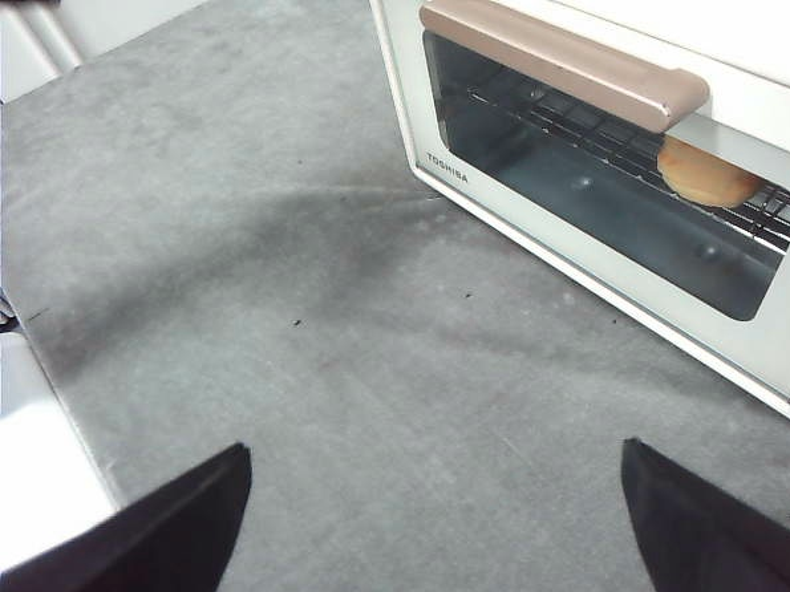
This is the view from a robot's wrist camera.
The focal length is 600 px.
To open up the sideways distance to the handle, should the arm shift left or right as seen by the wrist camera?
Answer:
left
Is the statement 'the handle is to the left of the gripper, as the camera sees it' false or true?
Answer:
false
